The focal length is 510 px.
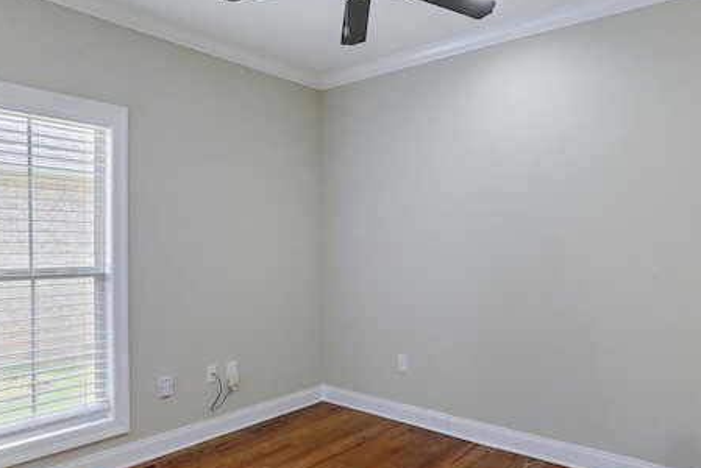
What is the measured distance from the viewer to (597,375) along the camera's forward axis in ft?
9.01

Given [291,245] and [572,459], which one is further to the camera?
[291,245]

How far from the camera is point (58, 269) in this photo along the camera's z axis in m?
2.76

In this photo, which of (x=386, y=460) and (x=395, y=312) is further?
(x=395, y=312)

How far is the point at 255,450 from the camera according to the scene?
10.4 ft

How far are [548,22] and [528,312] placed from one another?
5.62 ft

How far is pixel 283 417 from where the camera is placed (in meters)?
3.76

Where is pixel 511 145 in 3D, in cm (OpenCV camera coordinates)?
(100, -54, 311)

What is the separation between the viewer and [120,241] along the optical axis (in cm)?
297

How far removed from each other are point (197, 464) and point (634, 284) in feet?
8.77

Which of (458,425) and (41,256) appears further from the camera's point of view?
(458,425)

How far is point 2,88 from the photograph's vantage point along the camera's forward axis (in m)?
2.56

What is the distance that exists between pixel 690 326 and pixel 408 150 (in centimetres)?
205

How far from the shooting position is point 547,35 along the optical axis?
297cm

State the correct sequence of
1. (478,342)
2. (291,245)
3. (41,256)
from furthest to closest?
(291,245)
(478,342)
(41,256)

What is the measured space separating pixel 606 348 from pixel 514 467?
2.84ft

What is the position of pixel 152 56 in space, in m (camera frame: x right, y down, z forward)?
(-1.18, -1.06, 3.16)

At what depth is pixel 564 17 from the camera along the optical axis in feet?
9.43

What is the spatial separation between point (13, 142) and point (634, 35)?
3225 millimetres

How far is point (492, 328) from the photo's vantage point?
10.4ft

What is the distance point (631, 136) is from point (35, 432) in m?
3.46

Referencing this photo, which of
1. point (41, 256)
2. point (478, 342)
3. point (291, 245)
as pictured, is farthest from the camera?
point (291, 245)

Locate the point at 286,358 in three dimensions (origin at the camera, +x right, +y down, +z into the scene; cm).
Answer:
(-48, 95, 389)
